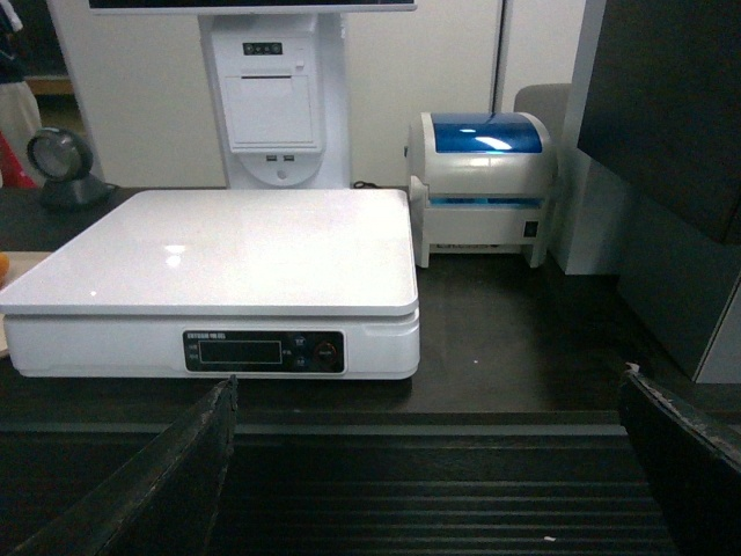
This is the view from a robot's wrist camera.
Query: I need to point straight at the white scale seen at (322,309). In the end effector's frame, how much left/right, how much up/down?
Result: 5.8 centimetres to the left and 13.0 centimetres down
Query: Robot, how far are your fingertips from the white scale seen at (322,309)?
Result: 27.5 centimetres
